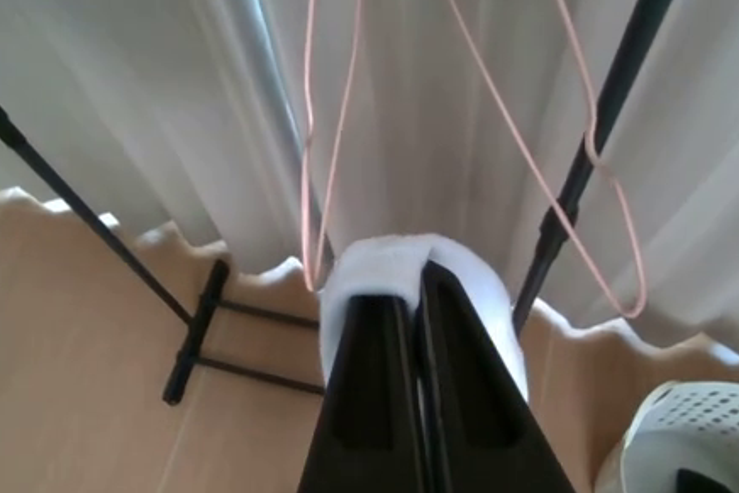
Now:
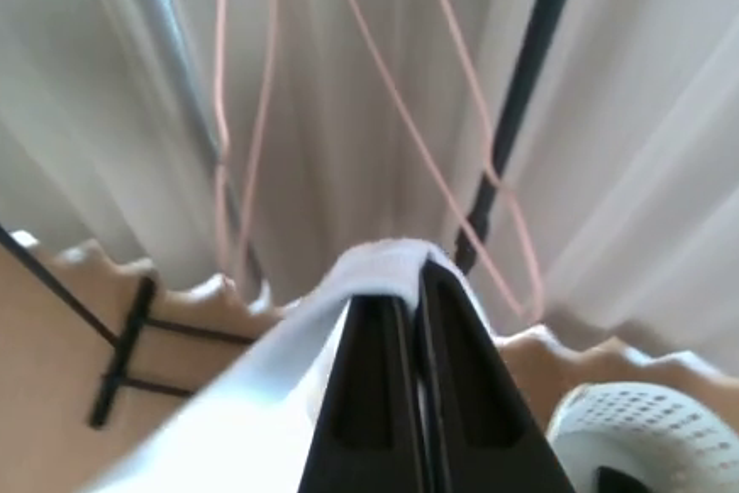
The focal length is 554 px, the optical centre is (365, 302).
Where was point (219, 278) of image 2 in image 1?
[291, 262]
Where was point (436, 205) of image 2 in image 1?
[515, 190]
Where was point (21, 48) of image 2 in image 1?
[111, 35]
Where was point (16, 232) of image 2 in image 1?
[102, 215]
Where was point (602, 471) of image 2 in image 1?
[682, 475]
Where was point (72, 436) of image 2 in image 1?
[148, 411]
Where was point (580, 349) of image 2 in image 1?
[663, 345]
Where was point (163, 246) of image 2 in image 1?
[237, 229]
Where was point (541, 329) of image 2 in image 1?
[621, 322]
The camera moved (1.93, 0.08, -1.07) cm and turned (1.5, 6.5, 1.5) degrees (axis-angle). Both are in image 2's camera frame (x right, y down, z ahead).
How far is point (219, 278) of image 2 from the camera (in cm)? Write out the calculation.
In image 1: (291, 262)
Lens distortion: small
With the camera's turn undone = (291, 262) rotated by (-1.5, -6.5, -1.5) degrees = (225, 279)
Parallax in x = 225 − 219 = 6 px, too small to triangulate
Depth by eye ≈ 148.0 cm
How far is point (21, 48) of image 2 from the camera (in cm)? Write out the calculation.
In image 1: (111, 35)
Lens distortion: small
With the camera's turn undone = (111, 35) rotated by (-1.5, -6.5, -1.5) degrees = (27, 45)
Parallax in x = 27 − 21 = 6 px, too small to triangulate
Depth by eye ≈ 78.2 cm
